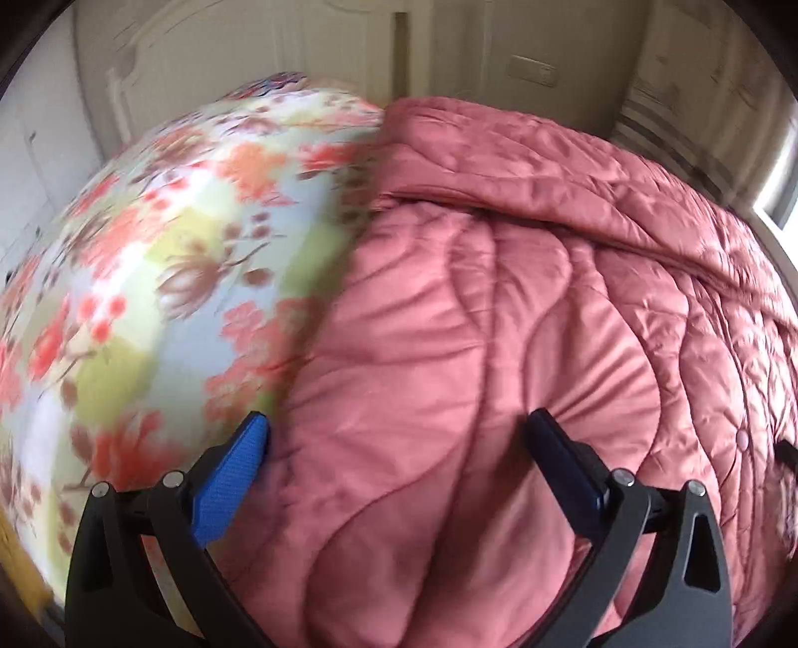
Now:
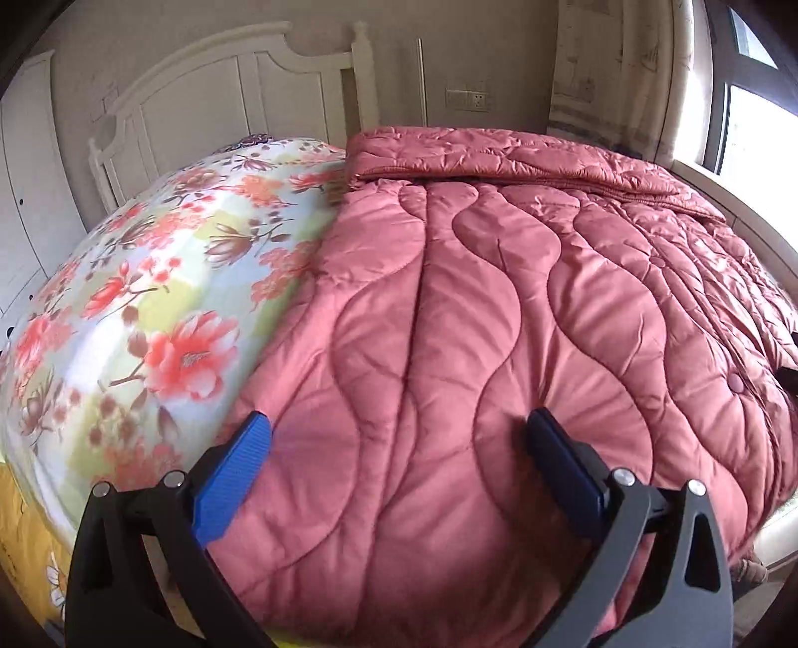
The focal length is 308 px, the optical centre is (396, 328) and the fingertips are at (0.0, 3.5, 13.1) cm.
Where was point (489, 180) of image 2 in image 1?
[584, 234]
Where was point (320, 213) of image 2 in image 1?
[327, 230]
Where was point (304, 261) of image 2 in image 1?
[286, 351]
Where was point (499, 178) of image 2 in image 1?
[600, 237]
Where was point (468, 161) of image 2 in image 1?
[567, 203]
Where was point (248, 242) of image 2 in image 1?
[215, 273]
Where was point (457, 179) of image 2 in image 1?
[540, 225]
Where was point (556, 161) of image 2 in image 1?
[675, 232]
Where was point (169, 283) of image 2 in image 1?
[110, 345]
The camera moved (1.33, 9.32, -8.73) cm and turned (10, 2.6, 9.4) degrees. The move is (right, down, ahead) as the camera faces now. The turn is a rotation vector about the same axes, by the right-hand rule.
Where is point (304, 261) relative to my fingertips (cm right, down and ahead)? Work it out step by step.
Match in image 1: (286, 351)
Lens distortion: small
Corrected for the turn = (286, 351) rotated by (-10, -2.6, -9.4) degrees = (276, 427)
Disparity in y = 427 - 261 = 166 px
Pixels from centre = 427 - 328 = 99 px
Depth = (focal length * move down - pixels from centre * move ahead) / disparity = (308 * 9.32 - 99 * (-8.73)) / 166 = (2870.56 - (-864.27)) / 166 = 3734.83 / 166 = 22.5 cm
Right of the camera ≈ -7.0 cm
Down from the camera ≈ -5.1 cm
From the fingertips = (right, down, depth) - fingertips = (-7.0, -5.1, 22.5) - (0.0, 3.5, 13.1) = (-7.0, -8.6, 9.4) cm
Between the fingers? no
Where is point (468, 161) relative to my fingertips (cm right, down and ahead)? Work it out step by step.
Match in image 1: (567, 203)
Lens distortion: too large to triangulate
Depth by eye ≈ 24.3 cm
Right of the camera ≈ 6.5 cm
Down from the camera ≈ -15.1 cm
From the fingertips = (right, down, depth) - fingertips = (6.5, -15.1, 24.3) - (0.0, 3.5, 13.1) = (6.5, -18.6, 11.2) cm
Between the fingers? no
